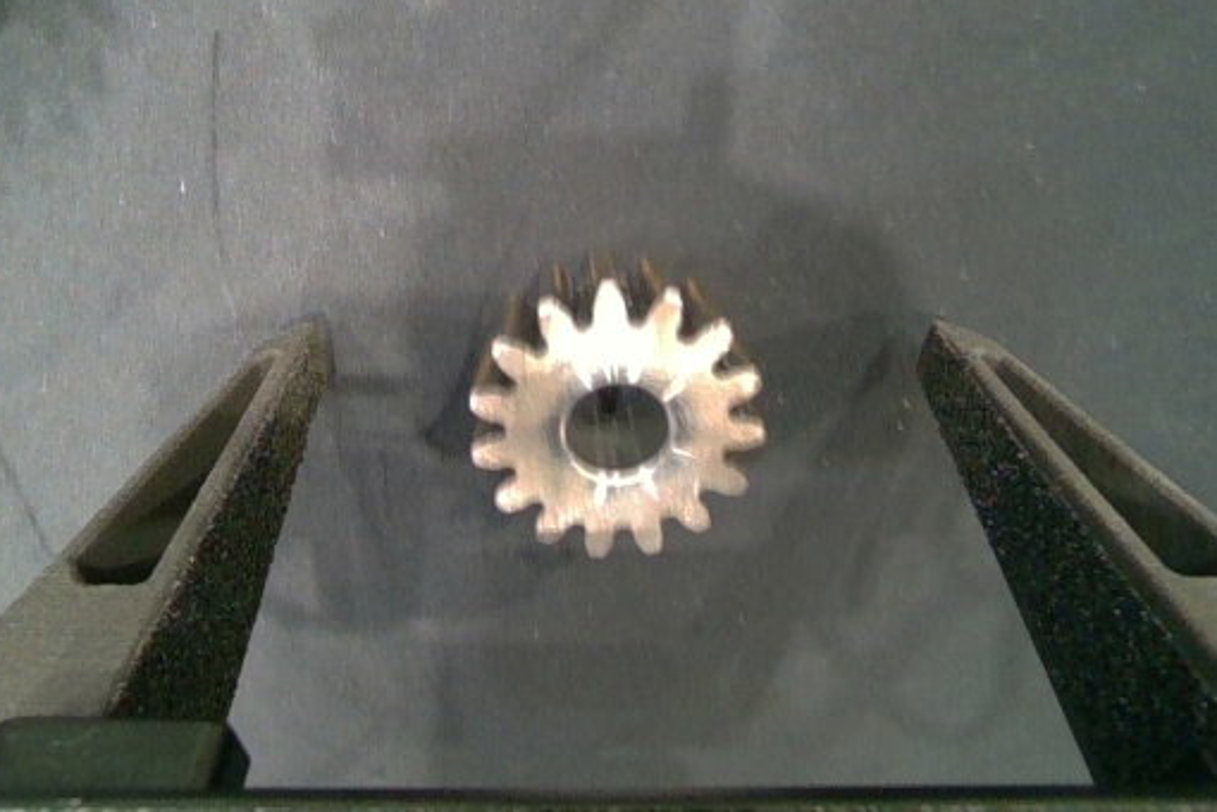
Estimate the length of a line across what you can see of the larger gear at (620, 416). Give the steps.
Real size ~ 3.3 cm
Opposite edges: (495, 422), (736, 411)
Apparent size = sqrt((736 - 495)**2 + (422 - 411)**2) = 241 px
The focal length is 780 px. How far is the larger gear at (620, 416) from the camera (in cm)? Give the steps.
Distance = focal length * real size / apparent size = 780 * 3.3 / 241 = 10.7 cm
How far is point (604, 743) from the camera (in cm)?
16.5
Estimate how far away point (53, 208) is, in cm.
12.3
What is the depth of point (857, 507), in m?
0.14
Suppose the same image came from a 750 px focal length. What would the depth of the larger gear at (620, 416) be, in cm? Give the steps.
Distance = focal length * real size / apparent size = 750 * 3.3 / 241 = 10.3 cm
